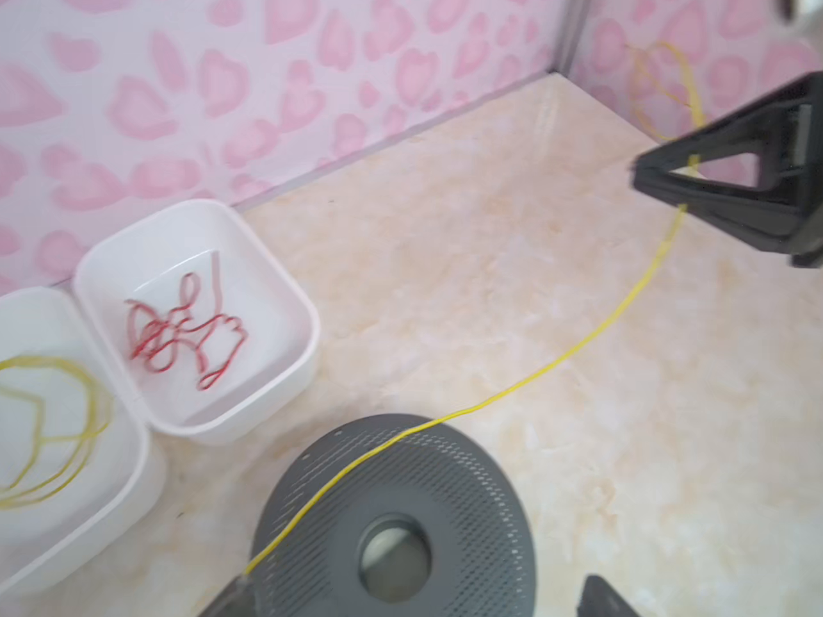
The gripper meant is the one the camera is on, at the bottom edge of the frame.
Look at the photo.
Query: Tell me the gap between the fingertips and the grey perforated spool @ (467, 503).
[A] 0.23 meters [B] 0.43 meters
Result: [A]
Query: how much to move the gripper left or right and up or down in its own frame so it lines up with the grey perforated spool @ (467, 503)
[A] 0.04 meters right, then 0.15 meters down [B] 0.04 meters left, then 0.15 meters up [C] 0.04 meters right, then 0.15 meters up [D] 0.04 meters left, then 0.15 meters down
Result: [A]
